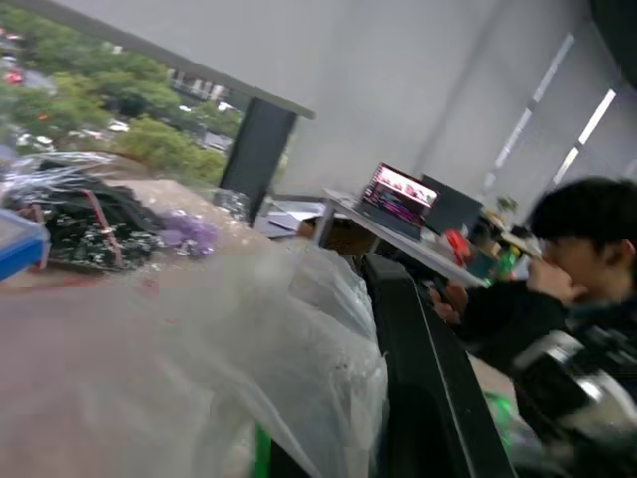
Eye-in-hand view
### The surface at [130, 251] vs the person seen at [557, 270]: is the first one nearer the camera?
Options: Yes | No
Yes

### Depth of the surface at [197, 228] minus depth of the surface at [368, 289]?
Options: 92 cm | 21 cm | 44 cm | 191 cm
44 cm

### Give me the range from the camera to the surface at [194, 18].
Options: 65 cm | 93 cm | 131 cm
93 cm

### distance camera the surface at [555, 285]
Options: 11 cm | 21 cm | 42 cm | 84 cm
84 cm

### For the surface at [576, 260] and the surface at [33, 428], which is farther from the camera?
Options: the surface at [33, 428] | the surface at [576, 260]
the surface at [576, 260]

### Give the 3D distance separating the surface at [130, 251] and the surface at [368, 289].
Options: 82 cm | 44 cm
44 cm

